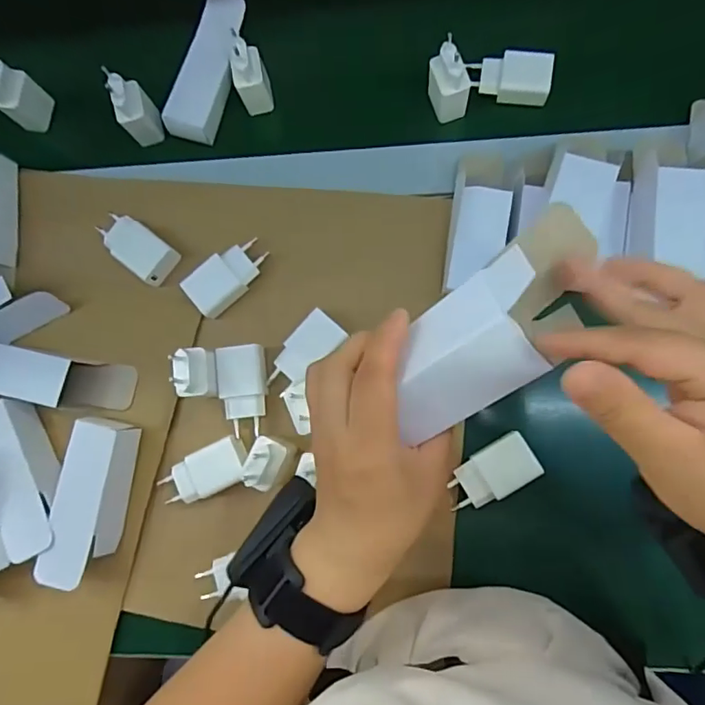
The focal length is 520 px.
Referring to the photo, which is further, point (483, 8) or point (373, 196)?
point (483, 8)

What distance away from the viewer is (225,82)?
1.637ft

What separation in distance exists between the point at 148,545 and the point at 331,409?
0.989 ft

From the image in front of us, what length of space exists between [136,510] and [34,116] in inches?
15.91

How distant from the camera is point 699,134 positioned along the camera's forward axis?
45.0 cm

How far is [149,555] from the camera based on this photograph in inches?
18.05

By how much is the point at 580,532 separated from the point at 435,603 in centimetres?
15.2

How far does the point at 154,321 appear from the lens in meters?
0.65

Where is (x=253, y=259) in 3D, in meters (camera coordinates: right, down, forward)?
(-0.091, -0.085, 0.476)

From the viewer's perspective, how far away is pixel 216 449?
435 mm

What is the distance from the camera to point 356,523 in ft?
0.82

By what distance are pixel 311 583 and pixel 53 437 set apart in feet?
1.08

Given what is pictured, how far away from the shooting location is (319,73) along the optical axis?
786mm

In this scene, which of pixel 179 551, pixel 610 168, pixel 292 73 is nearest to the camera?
pixel 610 168

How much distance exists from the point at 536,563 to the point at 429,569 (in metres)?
0.09

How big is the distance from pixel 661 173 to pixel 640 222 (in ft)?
0.12

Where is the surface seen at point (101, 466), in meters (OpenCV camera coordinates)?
(-0.207, 0.094, 0.430)

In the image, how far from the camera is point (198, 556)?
18.22 inches

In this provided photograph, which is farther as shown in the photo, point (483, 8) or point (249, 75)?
point (483, 8)

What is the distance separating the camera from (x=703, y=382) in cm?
19.4

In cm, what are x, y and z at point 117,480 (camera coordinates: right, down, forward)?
(-20.0, 10.9, 44.3)

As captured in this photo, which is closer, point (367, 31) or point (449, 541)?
point (449, 541)

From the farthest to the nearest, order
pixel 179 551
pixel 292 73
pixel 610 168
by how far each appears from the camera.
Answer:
pixel 292 73 > pixel 179 551 > pixel 610 168
